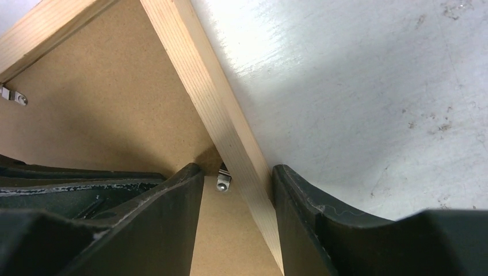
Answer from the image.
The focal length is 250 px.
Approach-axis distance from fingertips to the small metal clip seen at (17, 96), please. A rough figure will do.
Roughly 2 in.
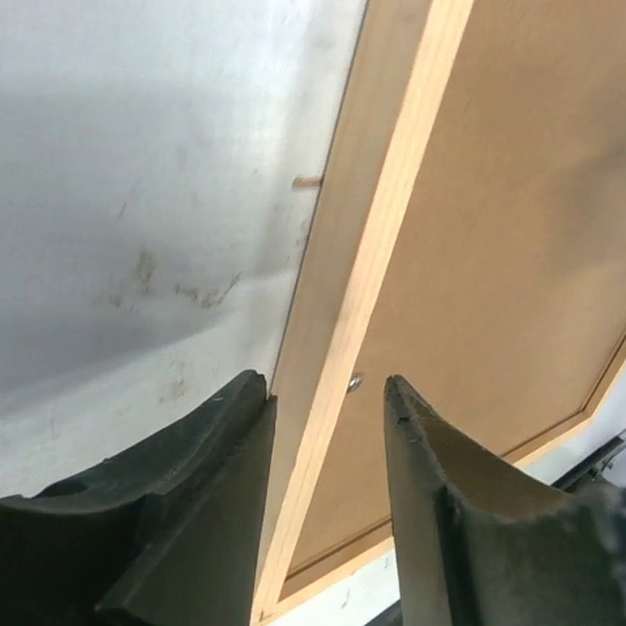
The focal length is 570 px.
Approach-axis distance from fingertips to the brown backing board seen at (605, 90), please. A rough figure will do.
Roughly 5 in.
